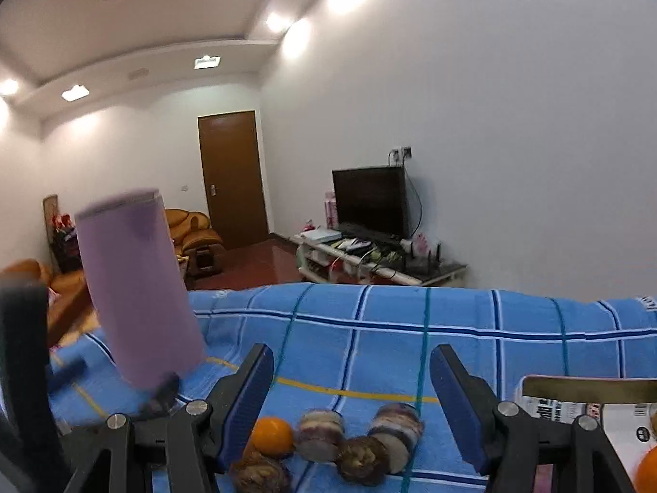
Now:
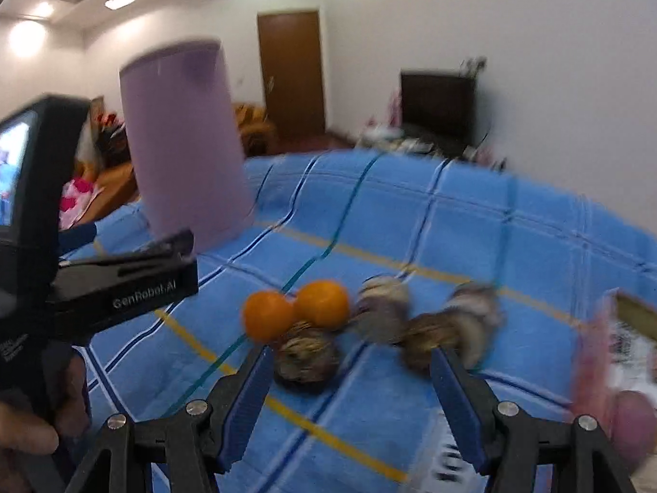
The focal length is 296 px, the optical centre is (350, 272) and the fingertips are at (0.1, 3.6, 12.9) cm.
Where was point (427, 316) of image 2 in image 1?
[356, 438]
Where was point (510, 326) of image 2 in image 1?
[431, 430]
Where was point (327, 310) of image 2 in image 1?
[275, 442]
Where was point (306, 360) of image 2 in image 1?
[262, 483]
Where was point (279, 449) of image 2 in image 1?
out of view
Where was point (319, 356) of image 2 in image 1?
[273, 479]
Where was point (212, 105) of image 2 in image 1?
[157, 251]
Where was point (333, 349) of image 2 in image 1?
[283, 472]
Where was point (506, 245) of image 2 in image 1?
[424, 355]
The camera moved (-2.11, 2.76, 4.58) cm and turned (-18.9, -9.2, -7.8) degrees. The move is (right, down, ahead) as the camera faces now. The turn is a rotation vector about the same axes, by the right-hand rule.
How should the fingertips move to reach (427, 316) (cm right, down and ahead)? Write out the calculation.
Match in image 1: (356, 438)
Lens distortion: too large to triangulate
Estimated depth ≈ 16.2 cm
Right of the camera ≈ 4.4 cm
Down from the camera ≈ 2.5 cm
From the fingertips = (right, down, depth) - fingertips = (4.4, 2.5, 16.2) - (0.1, 3.6, 12.9) = (4.3, -1.1, 3.3) cm
Would closing now pinch that exact spot? no
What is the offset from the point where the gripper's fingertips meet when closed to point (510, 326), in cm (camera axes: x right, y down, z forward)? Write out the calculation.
Match in image 1: (431, 430)
Lens distortion: too large to triangulate
Estimated depth ≈ 18.7 cm
Right of the camera ≈ 11.4 cm
Down from the camera ≈ 3.9 cm
From the fingertips = (right, down, depth) - fingertips = (11.4, 3.9, 18.7) - (0.1, 3.6, 12.9) = (11.3, 0.3, 5.8) cm
Would closing now pinch that exact spot? no
